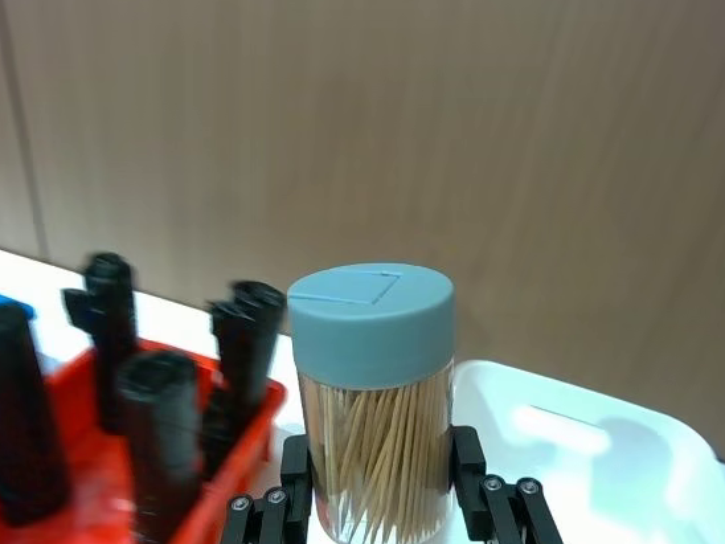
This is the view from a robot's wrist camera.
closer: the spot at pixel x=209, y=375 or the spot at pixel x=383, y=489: spot at pixel x=383, y=489
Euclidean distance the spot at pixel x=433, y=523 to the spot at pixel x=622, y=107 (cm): 39.2
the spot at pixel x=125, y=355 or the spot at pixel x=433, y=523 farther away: spot at pixel x=125, y=355
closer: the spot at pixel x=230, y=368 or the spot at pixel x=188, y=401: spot at pixel x=188, y=401
